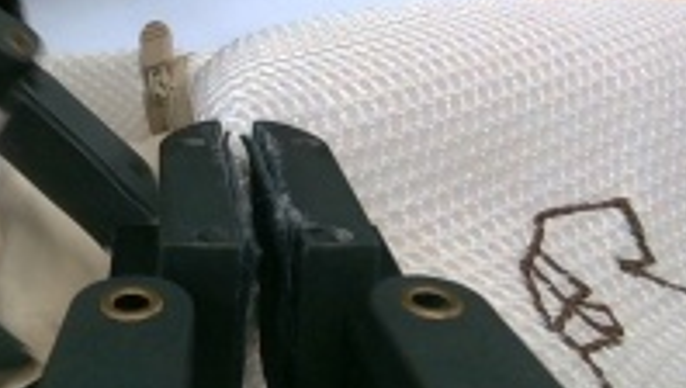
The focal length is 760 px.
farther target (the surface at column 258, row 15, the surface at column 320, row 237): surface at column 258, row 15
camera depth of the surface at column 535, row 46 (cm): 19.1
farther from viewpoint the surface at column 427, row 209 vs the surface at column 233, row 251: surface at column 427, row 209
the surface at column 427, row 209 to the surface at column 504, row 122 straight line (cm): 2.9
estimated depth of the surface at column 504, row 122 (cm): 18.6
